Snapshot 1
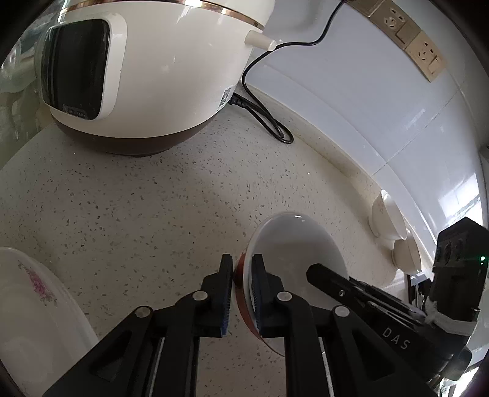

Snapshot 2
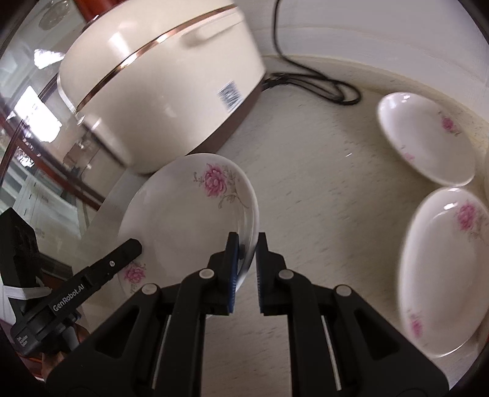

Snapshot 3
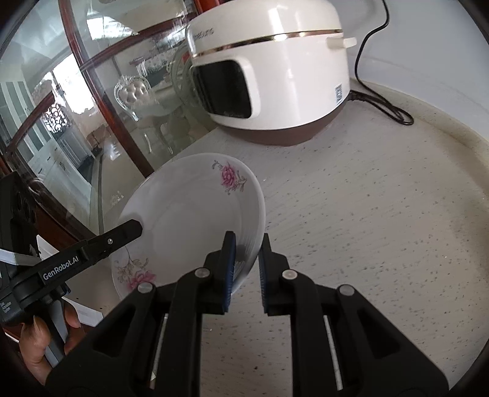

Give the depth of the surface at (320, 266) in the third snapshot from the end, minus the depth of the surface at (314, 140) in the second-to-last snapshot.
-5.8 centimeters.
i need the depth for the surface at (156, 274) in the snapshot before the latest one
15.0 centimeters.
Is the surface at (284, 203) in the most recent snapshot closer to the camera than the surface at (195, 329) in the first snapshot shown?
Nope.
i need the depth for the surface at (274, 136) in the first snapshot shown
30.9 centimeters.
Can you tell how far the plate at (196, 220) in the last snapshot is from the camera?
15.7 centimeters.
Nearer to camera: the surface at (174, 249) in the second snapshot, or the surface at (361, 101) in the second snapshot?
The surface at (174, 249) in the second snapshot.
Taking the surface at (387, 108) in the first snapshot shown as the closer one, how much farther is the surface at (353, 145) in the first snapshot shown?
8.9 centimeters.
